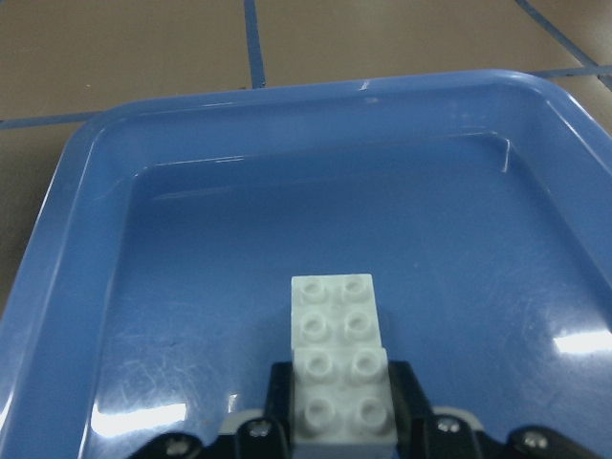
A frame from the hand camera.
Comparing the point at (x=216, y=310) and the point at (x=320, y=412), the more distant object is the point at (x=216, y=310).
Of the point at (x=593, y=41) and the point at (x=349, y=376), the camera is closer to the point at (x=349, y=376).
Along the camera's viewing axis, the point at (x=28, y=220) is 23 cm out.
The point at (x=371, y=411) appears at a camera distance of 14 cm.
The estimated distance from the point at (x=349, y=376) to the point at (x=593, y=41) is 35 cm.
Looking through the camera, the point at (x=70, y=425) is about 16 cm away.
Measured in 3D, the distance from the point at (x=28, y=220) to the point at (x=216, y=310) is 12 cm.
